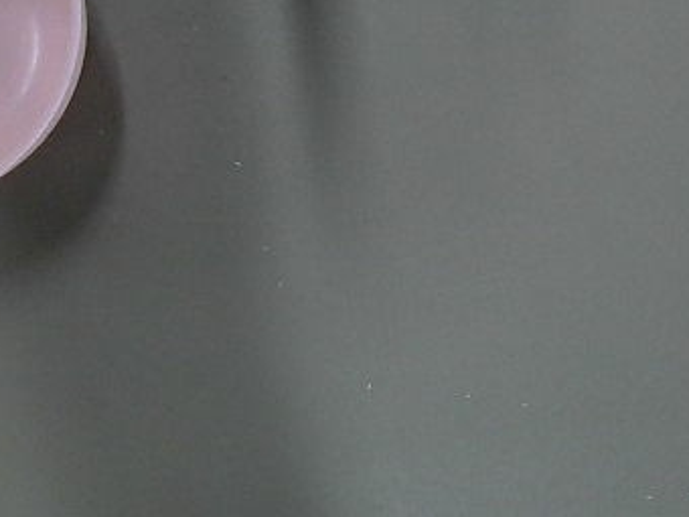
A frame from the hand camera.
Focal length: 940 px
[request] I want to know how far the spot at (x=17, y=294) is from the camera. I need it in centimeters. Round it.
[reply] 38
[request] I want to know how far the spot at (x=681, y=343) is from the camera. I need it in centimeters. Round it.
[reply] 37
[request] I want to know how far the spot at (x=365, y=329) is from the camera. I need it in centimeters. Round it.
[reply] 38
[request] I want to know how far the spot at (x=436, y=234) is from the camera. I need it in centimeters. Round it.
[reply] 37
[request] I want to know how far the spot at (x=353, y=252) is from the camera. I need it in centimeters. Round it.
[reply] 37
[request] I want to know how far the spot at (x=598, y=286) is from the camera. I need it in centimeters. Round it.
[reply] 37
